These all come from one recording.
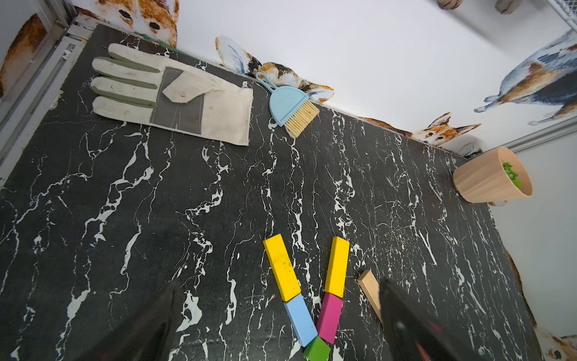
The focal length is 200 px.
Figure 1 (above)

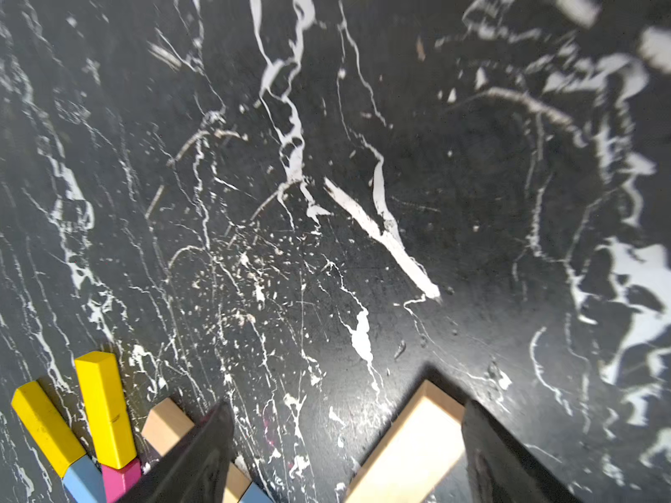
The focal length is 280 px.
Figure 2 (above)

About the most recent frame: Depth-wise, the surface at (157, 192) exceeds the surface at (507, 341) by 7 cm.
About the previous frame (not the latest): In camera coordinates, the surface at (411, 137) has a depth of 64 cm.
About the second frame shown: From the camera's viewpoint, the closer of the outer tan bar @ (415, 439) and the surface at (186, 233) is the outer tan bar @ (415, 439).
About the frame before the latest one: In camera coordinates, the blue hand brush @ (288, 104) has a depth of 45 cm.
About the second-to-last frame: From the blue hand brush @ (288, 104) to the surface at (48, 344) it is 47 cm.
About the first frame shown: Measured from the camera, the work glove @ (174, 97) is 35 cm away.
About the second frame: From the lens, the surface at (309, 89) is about 15 cm away.
